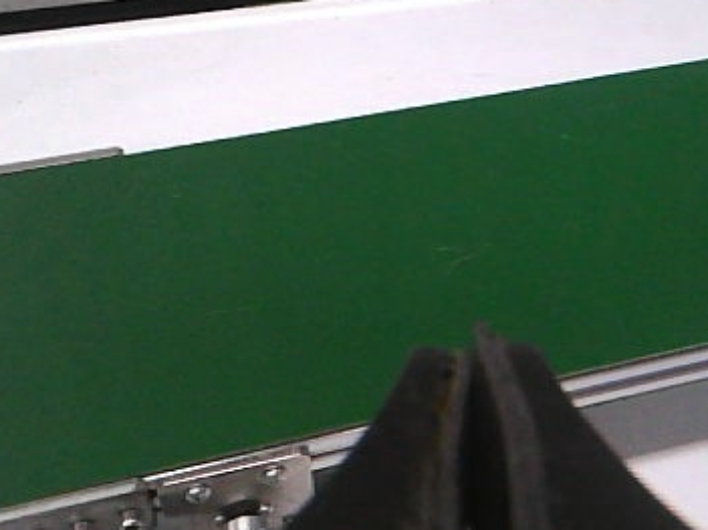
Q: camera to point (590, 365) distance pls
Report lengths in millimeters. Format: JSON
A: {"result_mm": 347}
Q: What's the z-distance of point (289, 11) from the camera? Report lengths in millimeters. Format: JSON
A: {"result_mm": 595}
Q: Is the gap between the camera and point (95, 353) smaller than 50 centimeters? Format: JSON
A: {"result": true}
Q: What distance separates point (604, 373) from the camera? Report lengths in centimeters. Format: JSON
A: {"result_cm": 34.7}
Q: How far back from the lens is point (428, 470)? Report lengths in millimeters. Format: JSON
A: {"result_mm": 89}
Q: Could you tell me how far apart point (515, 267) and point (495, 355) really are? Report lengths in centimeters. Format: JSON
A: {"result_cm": 26.5}
